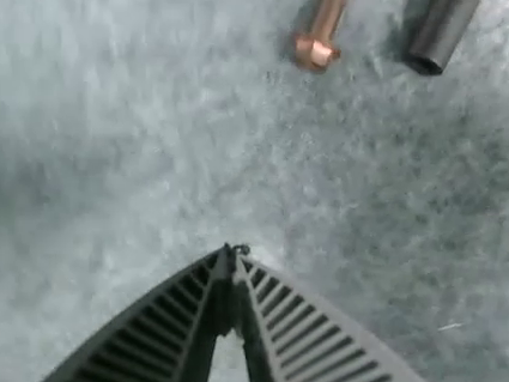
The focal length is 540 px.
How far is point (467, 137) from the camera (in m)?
0.215
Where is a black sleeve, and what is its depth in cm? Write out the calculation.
Pixel: (440, 25)
Edges: (426, 16), (462, 34)
Apparent size = √((462 - 426)² + (34 - 16)²) = 40 px
True size ≈ 1.5 cm
Distance from the camera = focal length · true size / apparent size = 540 · 1.5 / 40 = 20.2 cm
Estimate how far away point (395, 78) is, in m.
0.218
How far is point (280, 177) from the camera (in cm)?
21.8
